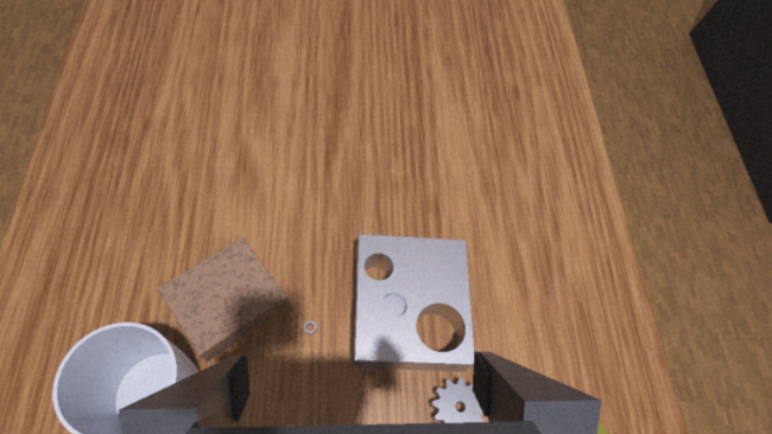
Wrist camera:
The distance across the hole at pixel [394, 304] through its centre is 20 mm.
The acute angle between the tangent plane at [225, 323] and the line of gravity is 90 deg.
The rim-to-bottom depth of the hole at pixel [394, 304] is 7 mm.
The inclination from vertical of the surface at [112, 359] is 2 deg.
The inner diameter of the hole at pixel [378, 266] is 24 mm.
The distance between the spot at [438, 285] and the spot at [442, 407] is 92 mm.
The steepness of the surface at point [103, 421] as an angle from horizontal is 87 deg.
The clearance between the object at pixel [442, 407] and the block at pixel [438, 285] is 7 mm.
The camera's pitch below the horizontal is 61 deg.
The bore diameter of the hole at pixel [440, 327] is 39 mm.
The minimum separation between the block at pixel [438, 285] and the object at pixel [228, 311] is 53 mm.
